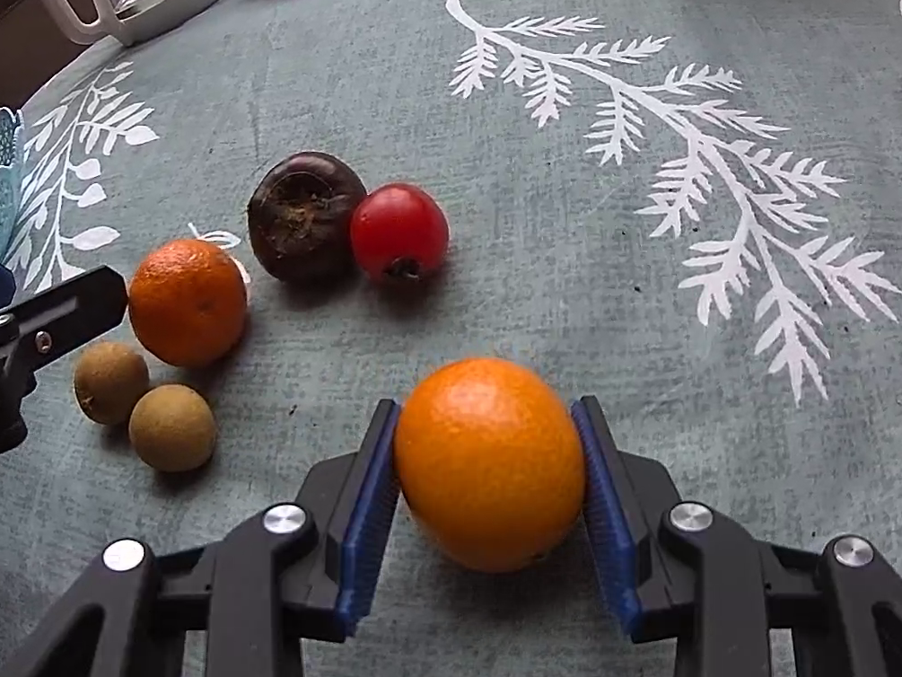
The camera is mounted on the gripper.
Tell me the distance from the viewpoint to the small brown kiwi-like fruit at x=111, y=374. 0.143 m.
Would you say the orange at x=485, y=443 or the cherry tomato at x=400, y=228 is farther from the camera? The cherry tomato.
What distance separates the dark fruit at x=305, y=200 from the camera? 0.166 m.
Hey, how wide's the cherry tomato at x=400, y=228? 0.028 m.
